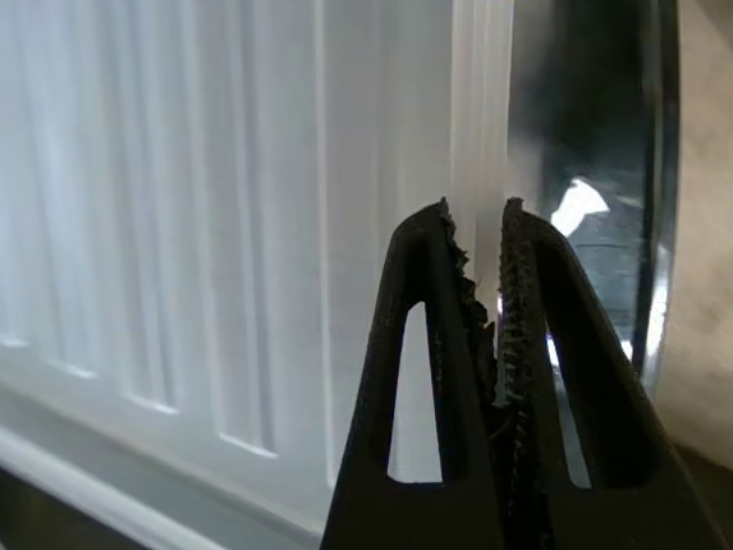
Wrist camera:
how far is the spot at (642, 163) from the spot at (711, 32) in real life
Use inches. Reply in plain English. A straight line from the spot at (711, 32) to the spot at (642, 163) would be 16.7 inches long.
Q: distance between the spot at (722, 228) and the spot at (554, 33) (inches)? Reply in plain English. The actual distance between the spot at (722, 228) and the spot at (554, 33) is close to 18.4 inches.
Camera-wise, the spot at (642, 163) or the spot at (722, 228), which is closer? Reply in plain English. Out of the spot at (642, 163) and the spot at (722, 228), closest to the camera is the spot at (642, 163).
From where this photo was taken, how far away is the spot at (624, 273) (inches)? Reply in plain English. The distance from the camera to the spot at (624, 273) is 8.9 inches.
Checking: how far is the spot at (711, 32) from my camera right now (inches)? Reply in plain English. From the lens, the spot at (711, 32) is about 22.5 inches away.
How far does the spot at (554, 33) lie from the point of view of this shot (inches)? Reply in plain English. The distance from the camera to the spot at (554, 33) comes out to 8.1 inches.
